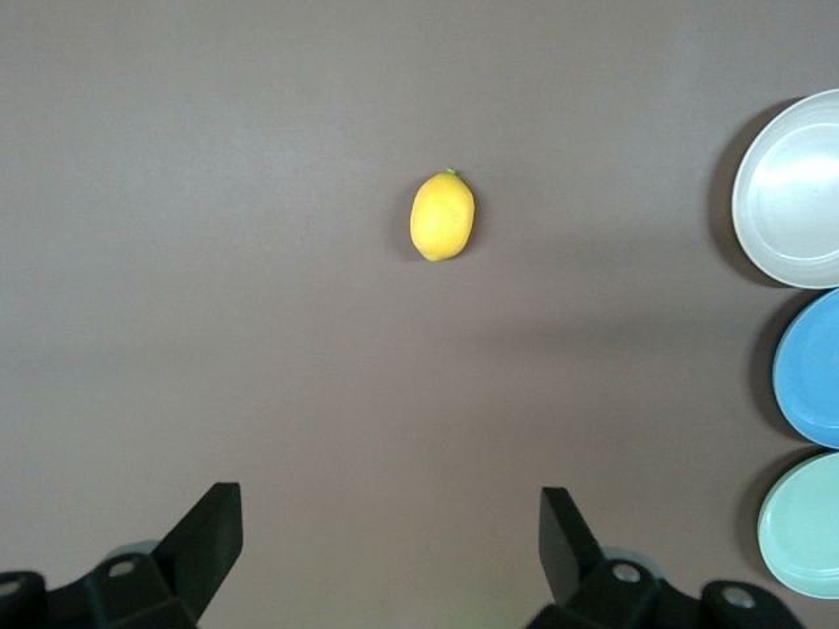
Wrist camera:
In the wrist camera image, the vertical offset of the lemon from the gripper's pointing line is 146 mm up.
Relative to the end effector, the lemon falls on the right.
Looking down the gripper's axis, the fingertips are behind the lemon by 342 mm.
